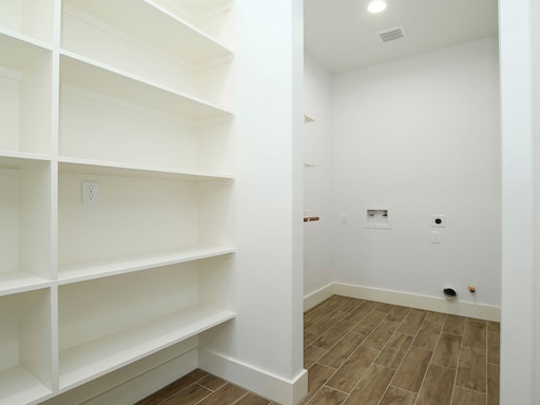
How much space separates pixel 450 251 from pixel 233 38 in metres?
2.78

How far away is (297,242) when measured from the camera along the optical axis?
1.66m

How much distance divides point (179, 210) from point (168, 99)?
68 cm

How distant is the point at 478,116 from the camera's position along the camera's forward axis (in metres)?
2.88

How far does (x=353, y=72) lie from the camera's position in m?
3.50

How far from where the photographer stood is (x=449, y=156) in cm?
300

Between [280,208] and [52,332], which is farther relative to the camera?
[280,208]

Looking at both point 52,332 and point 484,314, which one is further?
point 484,314

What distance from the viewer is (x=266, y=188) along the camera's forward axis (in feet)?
5.61

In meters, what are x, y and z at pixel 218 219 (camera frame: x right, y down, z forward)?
(-0.33, 0.11, 1.92)

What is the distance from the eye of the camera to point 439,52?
3.05m

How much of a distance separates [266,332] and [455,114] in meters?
2.79

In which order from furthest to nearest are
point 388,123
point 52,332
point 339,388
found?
point 388,123, point 339,388, point 52,332

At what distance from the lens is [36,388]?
1.07m

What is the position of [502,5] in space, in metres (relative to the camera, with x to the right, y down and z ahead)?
(0.88, -0.74, 1.13)

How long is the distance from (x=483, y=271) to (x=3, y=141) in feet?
11.9

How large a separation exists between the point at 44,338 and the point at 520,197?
1.81 metres

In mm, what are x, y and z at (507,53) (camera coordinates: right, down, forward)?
(894, -561, 1123)

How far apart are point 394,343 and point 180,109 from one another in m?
2.32

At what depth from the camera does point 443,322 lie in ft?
9.11

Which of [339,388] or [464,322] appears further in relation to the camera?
[464,322]

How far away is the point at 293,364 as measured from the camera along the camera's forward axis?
5.28 ft

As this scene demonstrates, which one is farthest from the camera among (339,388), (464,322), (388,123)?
(388,123)
